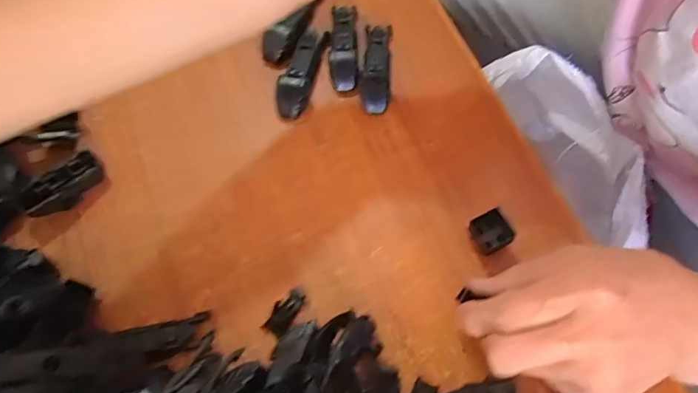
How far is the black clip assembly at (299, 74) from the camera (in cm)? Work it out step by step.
Endpoints: (312, 29), (284, 120)
Physical span ≈ 6.3 cm
Span in the image = √((312 - 284)² + (120 - 29)²) = 95 px
Focal length ≈ 520 px
Distance = focal length × physical span / span in the image = 520 × 6.3 / 95 = 34.5 cm
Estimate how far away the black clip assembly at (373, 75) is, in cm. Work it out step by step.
Endpoints: (375, 25), (374, 114)
Physical span ≈ 6.0 cm
Span in the image = √((375 - 374)² + (114 - 25)²) = 89 px
Distance = focal length × physical span / span in the image = 520 × 6.0 / 89 = 35.1 cm
